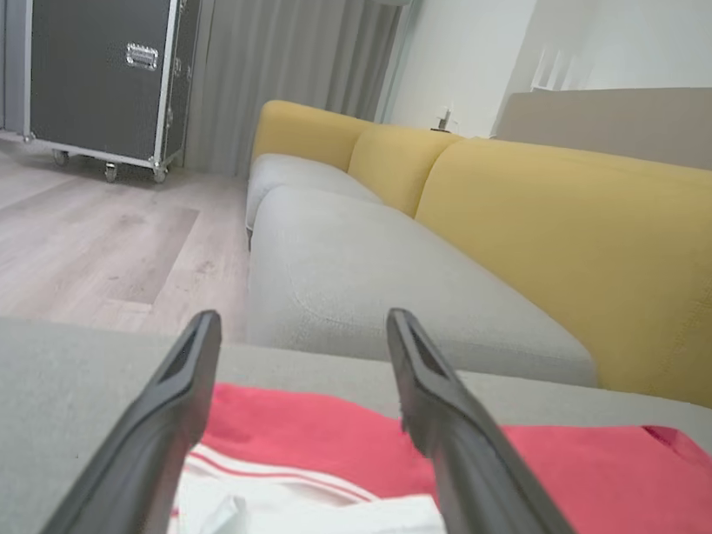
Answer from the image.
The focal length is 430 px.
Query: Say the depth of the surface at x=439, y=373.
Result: 8.7 centimeters or so.
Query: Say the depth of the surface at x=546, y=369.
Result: 70.5 centimeters or so.
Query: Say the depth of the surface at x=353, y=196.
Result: 168.2 centimeters or so.
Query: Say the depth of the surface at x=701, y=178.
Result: 78.3 centimeters or so.
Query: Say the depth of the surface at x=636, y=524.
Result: 27.7 centimeters or so.
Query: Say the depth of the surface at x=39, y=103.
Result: 206.9 centimeters or so.
